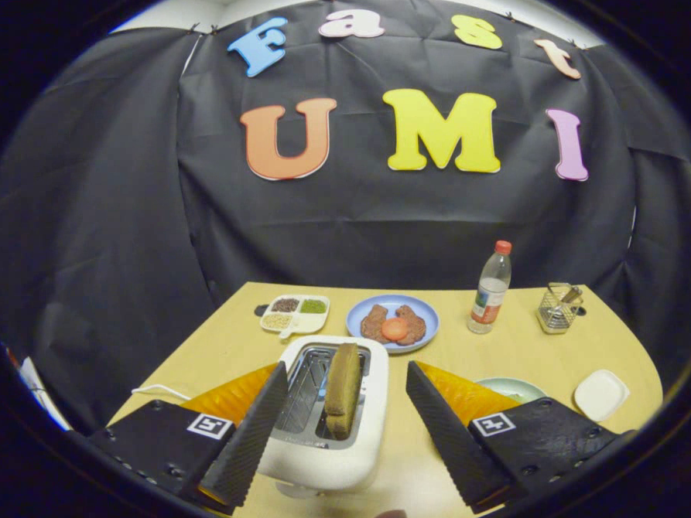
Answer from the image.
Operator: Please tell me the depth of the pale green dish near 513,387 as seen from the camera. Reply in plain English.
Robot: From where the picture was taken, the pale green dish near 513,387 is about 29.7 centimetres away.
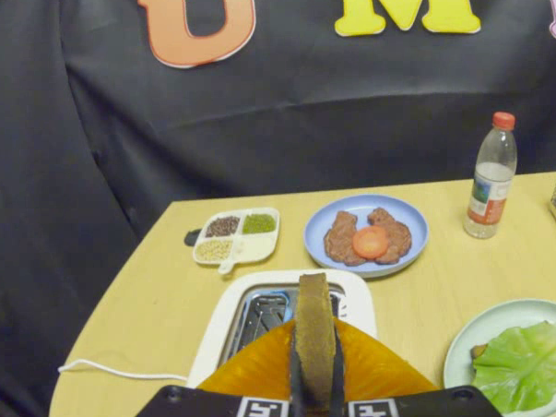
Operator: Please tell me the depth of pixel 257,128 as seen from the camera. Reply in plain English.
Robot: From where the picture was taken, pixel 257,128 is about 71.4 centimetres away.
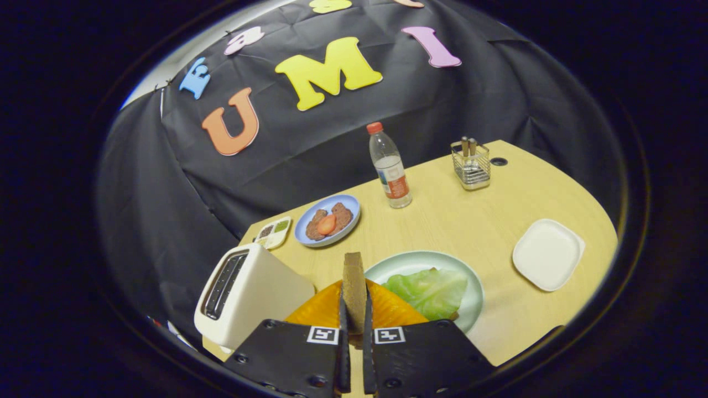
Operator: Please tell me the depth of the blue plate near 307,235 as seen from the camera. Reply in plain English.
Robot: From where the picture was taken, the blue plate near 307,235 is about 47.4 centimetres away.
